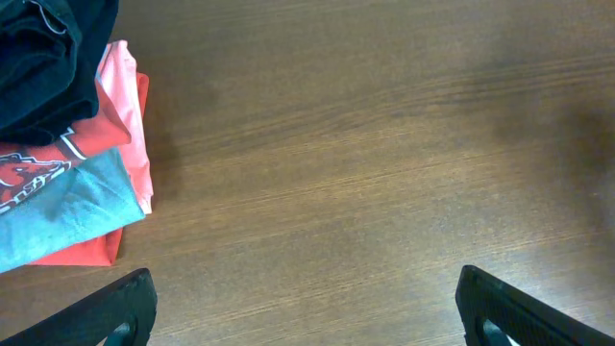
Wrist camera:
Operator: How far does the arm still need to advance before the fingertips are even with the blue cloth @ (86,206)?
[A] 16.1 cm
[B] 10.2 cm
[C] 25.2 cm
Robot: [A]
Operator: In which direction and by how much should the end effector translate sideways to align with the blue cloth @ (86,206)?
[A] right by 19.5 cm
[B] left by 19.5 cm
Robot: [B]
